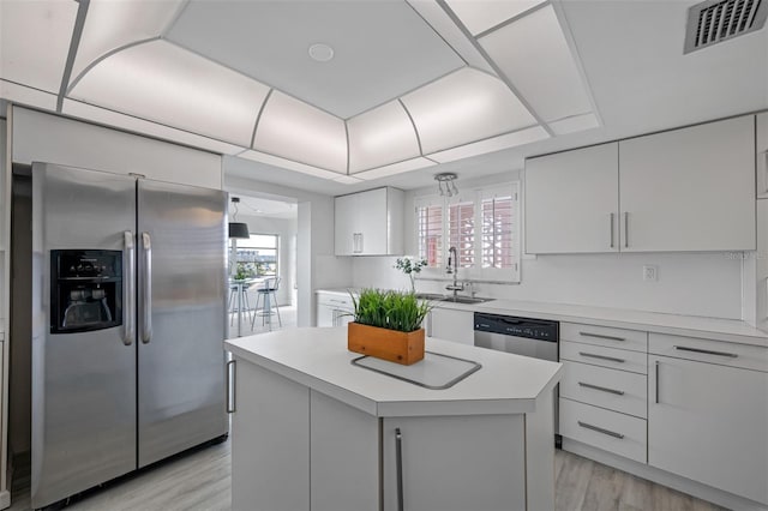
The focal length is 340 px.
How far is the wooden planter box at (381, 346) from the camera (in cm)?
140.1
